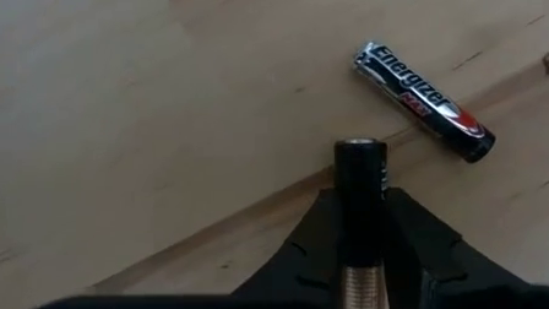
Is the small black-and-gold cylindrical battery at (360,211) positioned less than 2 cm from the arm's fingertips? Return a boolean.
True
